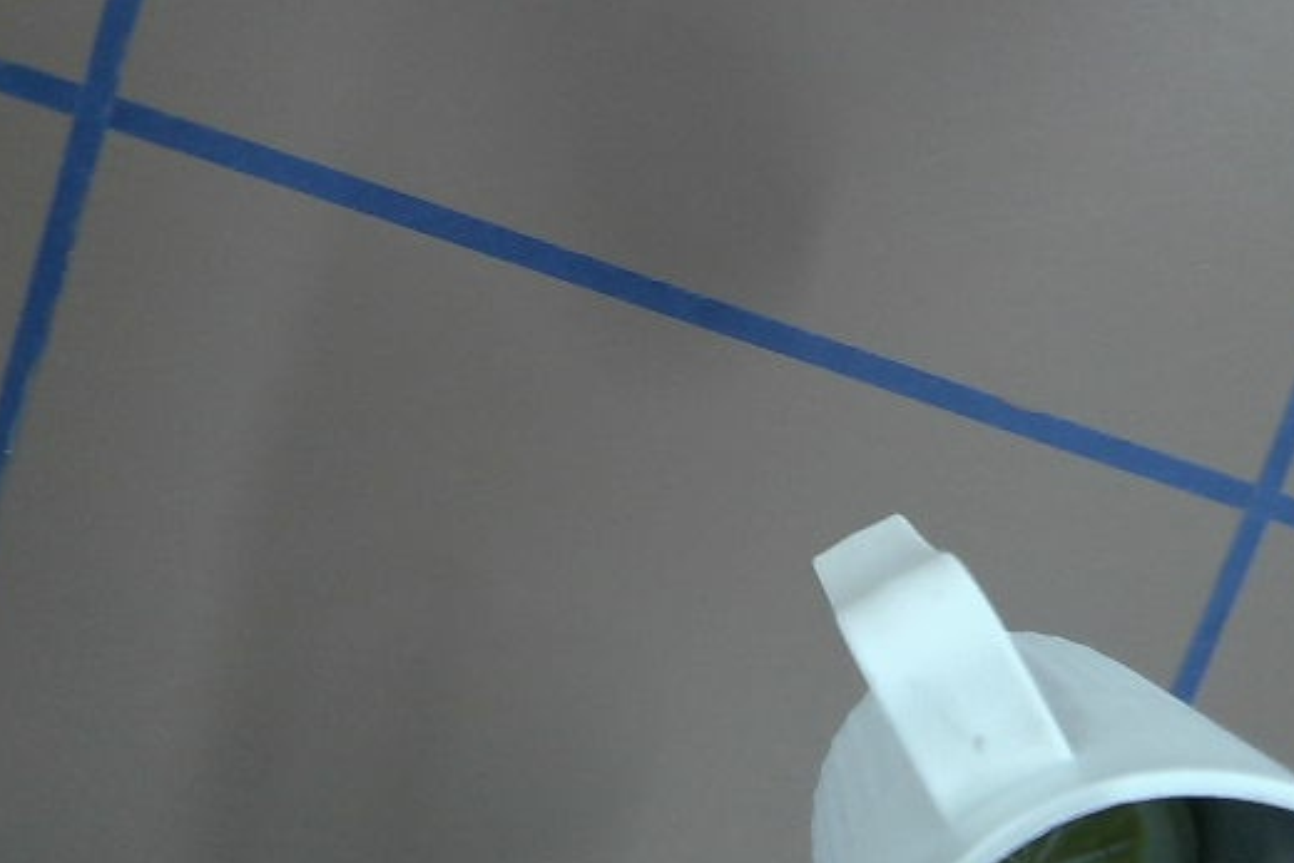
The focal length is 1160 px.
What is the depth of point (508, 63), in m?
0.36
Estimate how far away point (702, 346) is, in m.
0.38
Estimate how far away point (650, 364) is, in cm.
37.5
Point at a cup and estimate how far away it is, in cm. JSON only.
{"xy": [989, 734], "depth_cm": 14.5}
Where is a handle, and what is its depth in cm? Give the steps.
Location: (946, 672)
Edge pixels: (875, 692), (1002, 624)
Size in pixels = sqrt((1002 - 875)**2 + (692 - 624)**2) = 144 px
Actual size ~ 1.9 cm
Distance = focal length * actual size / size in pixels = 1160 * 1.9 / 144 = 15.3 cm
